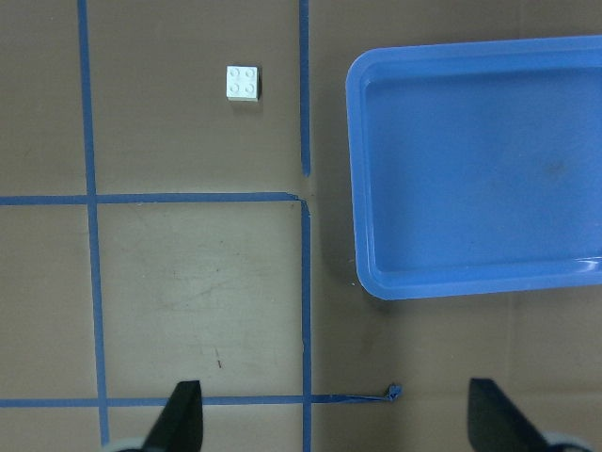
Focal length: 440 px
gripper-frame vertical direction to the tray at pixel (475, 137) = up
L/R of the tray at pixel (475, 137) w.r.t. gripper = right
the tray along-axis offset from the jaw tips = 34.2 centimeters
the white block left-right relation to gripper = left
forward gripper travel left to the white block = 33.4 centimeters
